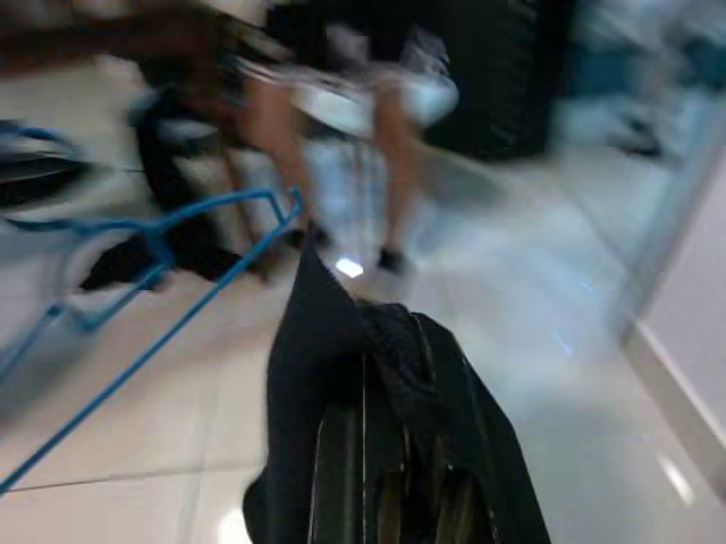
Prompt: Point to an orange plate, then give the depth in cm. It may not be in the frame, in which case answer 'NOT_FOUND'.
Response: NOT_FOUND

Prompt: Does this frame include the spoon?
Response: No.

Prompt: Point to a black garment, then give the depth in cm. It may not be in the frame, in which case answer 'NOT_FOUND'.
Response: [329, 375], 8.0 cm

